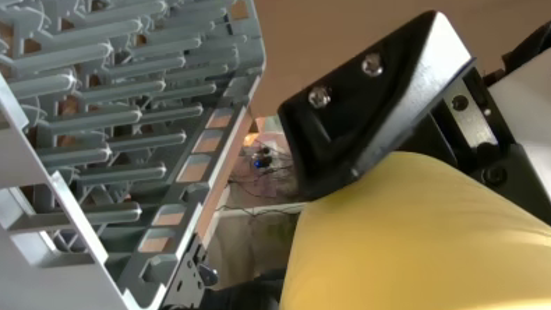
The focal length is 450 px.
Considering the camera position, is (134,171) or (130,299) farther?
(134,171)

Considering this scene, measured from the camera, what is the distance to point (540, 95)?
0.161 m

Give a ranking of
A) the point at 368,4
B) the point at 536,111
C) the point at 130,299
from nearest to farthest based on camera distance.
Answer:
the point at 536,111 < the point at 130,299 < the point at 368,4

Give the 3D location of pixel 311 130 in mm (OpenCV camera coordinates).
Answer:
(11, -7, 136)

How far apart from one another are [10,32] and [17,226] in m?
0.163

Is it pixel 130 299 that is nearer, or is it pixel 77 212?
pixel 77 212

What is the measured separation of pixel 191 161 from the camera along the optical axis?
47.7 centimetres

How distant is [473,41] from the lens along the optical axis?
2.604 feet

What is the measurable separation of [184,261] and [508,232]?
1.520 feet

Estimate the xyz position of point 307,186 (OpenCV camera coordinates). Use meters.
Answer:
(0.008, 0.008, 0.115)

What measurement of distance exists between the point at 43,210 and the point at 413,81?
0.756 ft

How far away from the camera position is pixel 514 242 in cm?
7.0

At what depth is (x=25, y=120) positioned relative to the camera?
22.1 cm

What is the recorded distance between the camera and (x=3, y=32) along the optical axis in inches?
13.21

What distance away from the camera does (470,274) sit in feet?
0.209

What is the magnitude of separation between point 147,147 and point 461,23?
59.4 cm

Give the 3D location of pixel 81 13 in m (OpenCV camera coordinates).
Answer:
(-0.172, -0.126, 0.407)

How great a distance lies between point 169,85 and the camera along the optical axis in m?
0.583

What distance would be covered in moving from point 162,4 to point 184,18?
22.2 centimetres

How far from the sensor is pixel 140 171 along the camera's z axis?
403 mm

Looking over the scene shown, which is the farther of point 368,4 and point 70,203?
point 368,4

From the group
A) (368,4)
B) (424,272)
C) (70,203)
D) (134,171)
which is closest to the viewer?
(424,272)

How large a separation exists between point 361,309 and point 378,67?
0.086m
